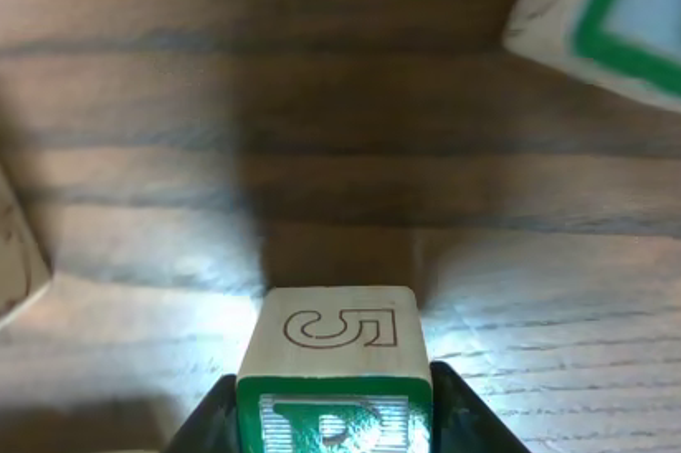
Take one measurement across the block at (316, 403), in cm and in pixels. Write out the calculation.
Physical size ≈ 3.0 cm
Opposite edges: (239, 405), (430, 401)
Apparent size = √((430 − 239)² + (405 − 401)²) = 191 px
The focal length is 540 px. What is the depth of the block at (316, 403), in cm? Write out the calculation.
Depth = focal length × physical size ÷ apparent size = 540 × 3.0 ÷ 191 = 8.5 cm
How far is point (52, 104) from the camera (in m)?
0.10
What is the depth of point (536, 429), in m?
0.12
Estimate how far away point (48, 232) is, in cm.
11.0
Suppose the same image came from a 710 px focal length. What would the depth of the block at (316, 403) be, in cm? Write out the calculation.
Depth = focal length × physical size ÷ apparent size = 710 × 3.0 ÷ 191 = 11.2 cm
